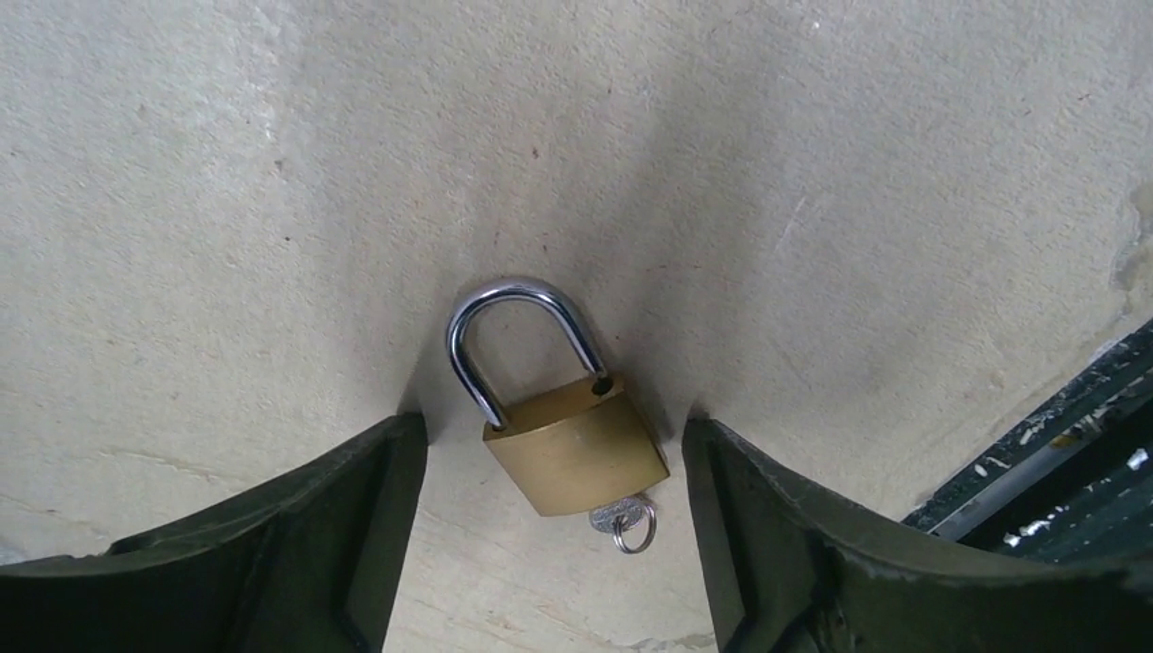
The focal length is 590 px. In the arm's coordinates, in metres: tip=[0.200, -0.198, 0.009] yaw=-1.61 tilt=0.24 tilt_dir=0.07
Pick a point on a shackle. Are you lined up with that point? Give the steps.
Shackle: pixel (514, 289)
Where the gripper would land: (555, 426)
Error right in the picture ~ -0.008 m
Error up in the picture ~ 0.041 m
Picture right, in the arm's axes = (cos(yaw), sin(yaw)) = (cos(-1.61), sin(-1.61)) = (-0.039, -0.999)
Picture up, in the arm's axes = (-sin(yaw), cos(yaw)) = (0.999, -0.039)
Move = error right * picture right + error up * picture up = -0.008 * (-0.039, -0.999) + 0.041 * (0.999, -0.039) = (0.041, 0.006) m
New position = tip + move = (0.200, -0.198) + (0.041, 0.006) = (0.241, -0.192) m
Distance to move = sqrt(0.041**2 + 0.006**2) = 0.041 m
Lined up (within 0.02 m)? 0.041 >= 0.02, so no
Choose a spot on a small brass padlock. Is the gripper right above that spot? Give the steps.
Small brass padlock: pixel (570, 442)
Where the gripper would land: (555, 426)
Error right in the picture ~ 0.005 m
Error up in the picture ~ 0.004 m
Picture right, in the arm's axes = (cos(yaw), sin(yaw)) = (cos(-1.61), sin(-1.61)) = (-0.039, -0.999)
Picture up, in the arm's axes = (-sin(yaw), cos(yaw)) = (0.999, -0.039)
Move = error right * picture right + error up * picture up = 0.005 * (-0.039, -0.999) + 0.004 * (0.999, -0.039) = (0.004, -0.005) m
New position = tip + move = (0.200, -0.198) + (0.004, -0.005) = (0.204, -0.203) m
Distance to move = sqrt(0.004**2 + (-0.005)**2) = 0.006 m
Lined up (within 0.02 m)? 0.006 < 0.02, so yes
